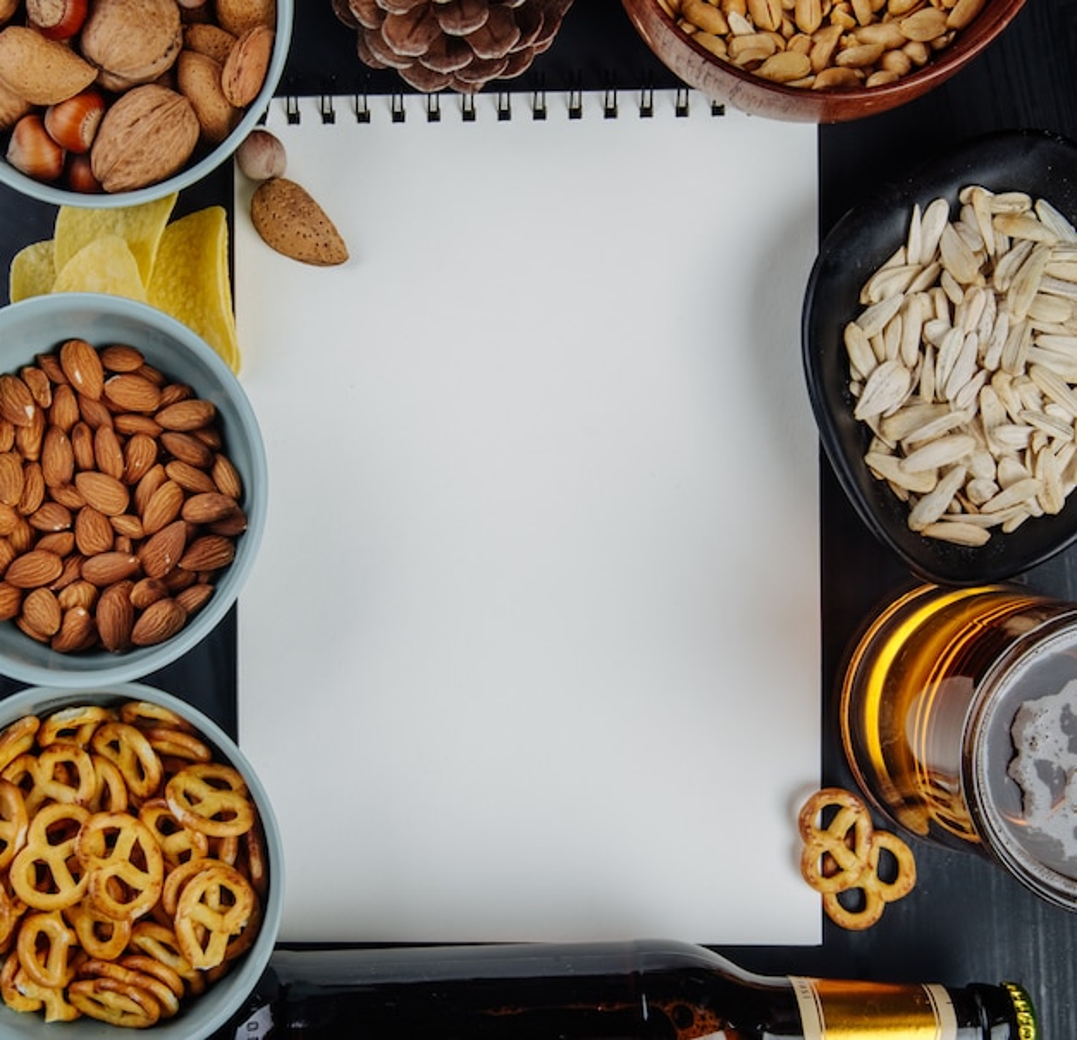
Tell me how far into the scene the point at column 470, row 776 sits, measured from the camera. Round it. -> 67 centimeters
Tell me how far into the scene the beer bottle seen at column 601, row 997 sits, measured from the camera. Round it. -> 63 centimeters
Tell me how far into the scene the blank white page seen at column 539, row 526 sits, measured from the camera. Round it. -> 67 centimeters
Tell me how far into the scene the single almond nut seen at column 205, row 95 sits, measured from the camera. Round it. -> 61 centimeters
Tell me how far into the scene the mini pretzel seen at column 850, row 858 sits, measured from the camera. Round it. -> 66 centimeters
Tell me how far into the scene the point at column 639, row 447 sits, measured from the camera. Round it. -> 67 centimeters
